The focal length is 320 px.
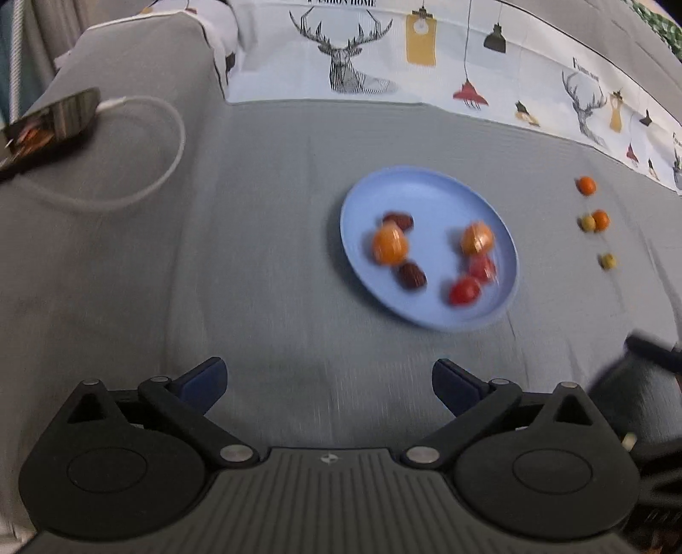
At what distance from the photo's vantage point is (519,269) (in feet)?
1.065

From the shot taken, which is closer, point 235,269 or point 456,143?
point 235,269

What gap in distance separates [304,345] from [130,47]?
1.183ft

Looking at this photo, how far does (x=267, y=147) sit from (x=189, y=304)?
9.02 inches

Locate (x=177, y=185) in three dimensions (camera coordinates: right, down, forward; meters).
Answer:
(-0.148, -0.094, 0.267)

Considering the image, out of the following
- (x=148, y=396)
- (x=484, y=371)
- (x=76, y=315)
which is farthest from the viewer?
(x=484, y=371)

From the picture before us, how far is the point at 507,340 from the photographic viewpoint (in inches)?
11.11

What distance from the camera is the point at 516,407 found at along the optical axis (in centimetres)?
7.9

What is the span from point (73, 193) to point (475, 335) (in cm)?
34.9

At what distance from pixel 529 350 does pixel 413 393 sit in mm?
140

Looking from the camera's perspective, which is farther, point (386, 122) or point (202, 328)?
point (386, 122)

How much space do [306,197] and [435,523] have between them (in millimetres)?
333

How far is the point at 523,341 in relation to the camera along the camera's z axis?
0.282 metres

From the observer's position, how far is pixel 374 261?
0.302 metres

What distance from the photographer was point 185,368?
240 mm

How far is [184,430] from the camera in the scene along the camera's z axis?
0.215 feet

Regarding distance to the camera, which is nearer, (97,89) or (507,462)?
(507,462)

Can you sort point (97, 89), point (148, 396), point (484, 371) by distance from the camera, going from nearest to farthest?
point (148, 396) < point (97, 89) < point (484, 371)

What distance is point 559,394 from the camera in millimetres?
75

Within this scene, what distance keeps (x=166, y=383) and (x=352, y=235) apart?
243mm

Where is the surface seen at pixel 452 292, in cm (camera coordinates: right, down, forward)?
(11.3, 0.8, 28.2)

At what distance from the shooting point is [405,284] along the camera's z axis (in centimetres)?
29.3

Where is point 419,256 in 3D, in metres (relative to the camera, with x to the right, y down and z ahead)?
(0.089, -0.028, 0.313)
